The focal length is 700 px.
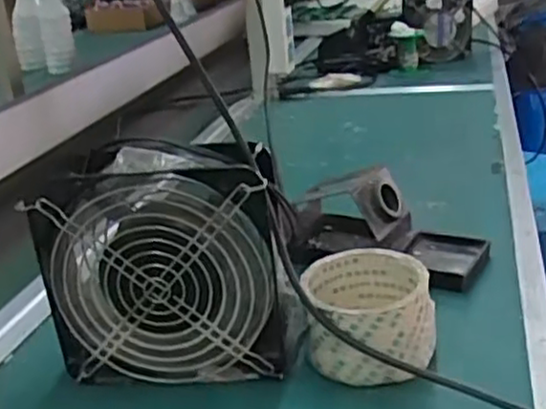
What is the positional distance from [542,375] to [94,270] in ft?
0.936

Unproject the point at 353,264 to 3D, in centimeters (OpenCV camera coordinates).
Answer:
(5.7, 4.3, 50.3)

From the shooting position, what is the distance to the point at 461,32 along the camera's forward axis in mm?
1350

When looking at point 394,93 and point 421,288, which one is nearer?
point 421,288

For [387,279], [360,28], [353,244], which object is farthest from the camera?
[360,28]

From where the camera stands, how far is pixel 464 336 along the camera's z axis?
0.498 m

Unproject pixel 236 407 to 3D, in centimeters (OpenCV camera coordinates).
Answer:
(-2.3, 12.8, 44.3)

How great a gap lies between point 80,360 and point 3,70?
99.8 cm

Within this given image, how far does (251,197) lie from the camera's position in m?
0.414

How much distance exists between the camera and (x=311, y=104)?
1.124 meters

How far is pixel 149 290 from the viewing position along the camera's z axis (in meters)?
0.442

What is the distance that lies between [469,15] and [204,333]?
3.561ft

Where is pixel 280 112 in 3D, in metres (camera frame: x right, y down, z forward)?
(0.012, -0.142, 1.088)

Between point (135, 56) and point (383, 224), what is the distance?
76.8cm

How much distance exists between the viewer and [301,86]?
3.919ft

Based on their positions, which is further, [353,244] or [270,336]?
[353,244]

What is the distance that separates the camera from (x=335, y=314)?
1.418 ft

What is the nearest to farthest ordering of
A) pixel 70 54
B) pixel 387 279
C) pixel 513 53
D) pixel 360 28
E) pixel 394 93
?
pixel 387 279
pixel 394 93
pixel 360 28
pixel 70 54
pixel 513 53

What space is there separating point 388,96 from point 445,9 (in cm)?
30.5

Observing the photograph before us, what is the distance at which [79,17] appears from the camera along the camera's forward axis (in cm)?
238.7

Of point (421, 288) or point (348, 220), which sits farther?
point (348, 220)

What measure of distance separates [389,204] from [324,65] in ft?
2.545

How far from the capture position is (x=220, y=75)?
1.459 meters
